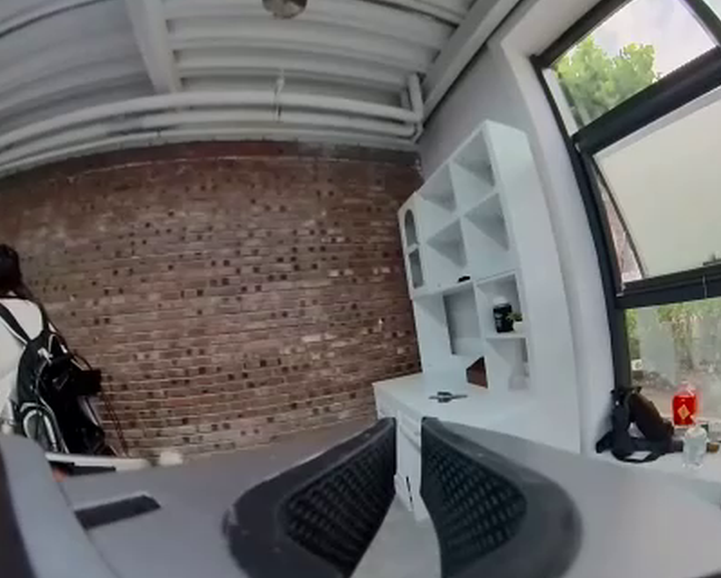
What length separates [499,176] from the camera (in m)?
0.913

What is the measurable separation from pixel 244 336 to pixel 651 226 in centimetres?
224.8

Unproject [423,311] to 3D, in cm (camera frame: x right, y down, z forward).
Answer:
(41.9, 15.4, 178.3)

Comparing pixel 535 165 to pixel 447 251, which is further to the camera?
pixel 447 251

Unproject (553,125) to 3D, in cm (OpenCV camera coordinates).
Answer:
(97.9, -87.4, 107.1)

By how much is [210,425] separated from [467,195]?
1926 millimetres

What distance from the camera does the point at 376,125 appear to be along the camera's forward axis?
1736 millimetres

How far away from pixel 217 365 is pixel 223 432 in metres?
0.406

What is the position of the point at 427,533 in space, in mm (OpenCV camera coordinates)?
(279, 1229, 1069)

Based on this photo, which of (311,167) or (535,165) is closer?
(535,165)

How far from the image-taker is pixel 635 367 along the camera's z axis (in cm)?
87.8

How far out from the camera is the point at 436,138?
73.48 inches

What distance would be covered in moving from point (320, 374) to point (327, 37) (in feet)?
7.025

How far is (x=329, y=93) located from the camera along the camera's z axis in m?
1.801

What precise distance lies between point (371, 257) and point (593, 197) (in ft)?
4.596

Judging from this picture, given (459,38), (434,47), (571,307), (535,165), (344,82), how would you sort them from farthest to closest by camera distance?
(344,82), (434,47), (459,38), (535,165), (571,307)

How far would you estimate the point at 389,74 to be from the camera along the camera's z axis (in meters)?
1.695

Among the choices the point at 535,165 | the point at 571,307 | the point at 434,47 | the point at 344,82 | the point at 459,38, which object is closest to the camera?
the point at 571,307

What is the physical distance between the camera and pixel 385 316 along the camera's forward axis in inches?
73.37

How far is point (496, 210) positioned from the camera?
110.9cm

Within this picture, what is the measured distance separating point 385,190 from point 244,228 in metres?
1.036

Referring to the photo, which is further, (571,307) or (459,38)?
(459,38)

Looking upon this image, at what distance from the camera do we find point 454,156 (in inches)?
46.38
